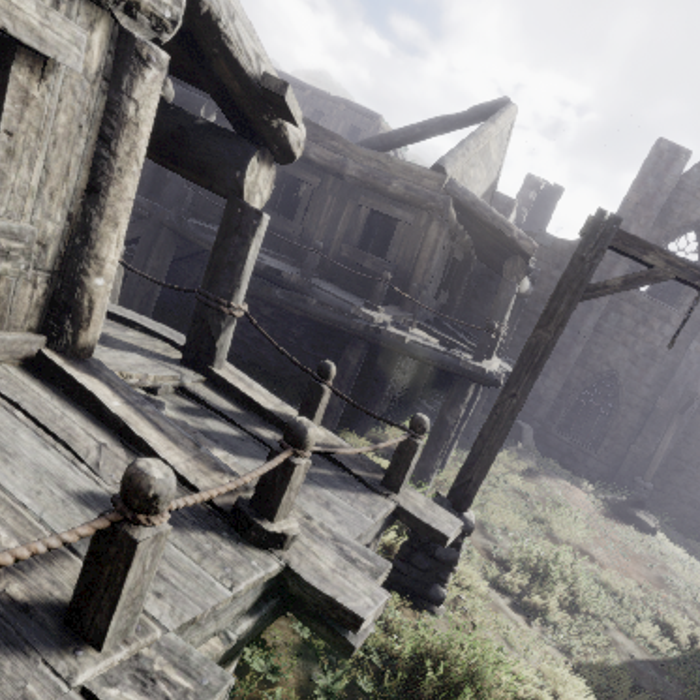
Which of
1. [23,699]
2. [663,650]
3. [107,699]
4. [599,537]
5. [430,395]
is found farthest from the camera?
[430,395]

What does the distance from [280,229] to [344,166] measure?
2.04 m

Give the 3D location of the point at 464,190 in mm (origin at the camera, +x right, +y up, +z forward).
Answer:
(2541, 3372, 13582)

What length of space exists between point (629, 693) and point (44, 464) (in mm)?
8454

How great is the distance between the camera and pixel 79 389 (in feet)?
13.7

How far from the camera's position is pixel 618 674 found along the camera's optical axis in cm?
821

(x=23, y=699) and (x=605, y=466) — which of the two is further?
(x=605, y=466)

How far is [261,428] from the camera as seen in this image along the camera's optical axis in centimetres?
584

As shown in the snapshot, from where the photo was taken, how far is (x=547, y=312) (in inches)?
256

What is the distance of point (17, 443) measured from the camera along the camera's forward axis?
3352 mm

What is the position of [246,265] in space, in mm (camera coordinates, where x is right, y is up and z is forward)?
(-995, 788, 6166)

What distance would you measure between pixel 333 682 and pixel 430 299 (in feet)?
40.8

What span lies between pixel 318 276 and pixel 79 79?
9572 mm

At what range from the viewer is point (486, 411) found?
2386cm

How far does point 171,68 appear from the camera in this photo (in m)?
6.38

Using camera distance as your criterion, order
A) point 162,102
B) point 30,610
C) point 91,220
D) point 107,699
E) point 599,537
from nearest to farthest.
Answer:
point 107,699, point 30,610, point 91,220, point 162,102, point 599,537

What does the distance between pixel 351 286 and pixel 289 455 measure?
35.4 ft

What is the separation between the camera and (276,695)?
13.8 feet

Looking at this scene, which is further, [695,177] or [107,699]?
[695,177]

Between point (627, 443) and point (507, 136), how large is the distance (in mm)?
12322

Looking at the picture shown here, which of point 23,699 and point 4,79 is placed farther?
point 4,79

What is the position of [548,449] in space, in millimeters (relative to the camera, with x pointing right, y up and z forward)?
(7966, -4015, 23172)

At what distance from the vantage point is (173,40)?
16.3 feet
